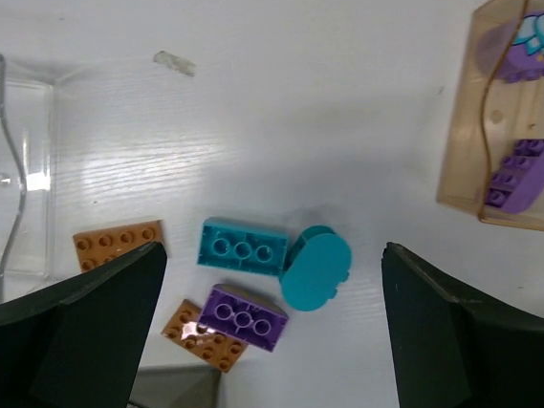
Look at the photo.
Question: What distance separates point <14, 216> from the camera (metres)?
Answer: About 0.284 metres.

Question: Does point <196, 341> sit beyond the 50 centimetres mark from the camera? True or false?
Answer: False

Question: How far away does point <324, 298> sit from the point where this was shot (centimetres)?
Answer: Around 27.8 centimetres.

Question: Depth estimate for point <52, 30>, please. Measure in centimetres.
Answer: 26.9 centimetres, roughly.

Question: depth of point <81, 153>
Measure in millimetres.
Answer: About 281 millimetres from the camera.

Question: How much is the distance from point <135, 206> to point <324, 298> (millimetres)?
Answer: It's about 159 millimetres.

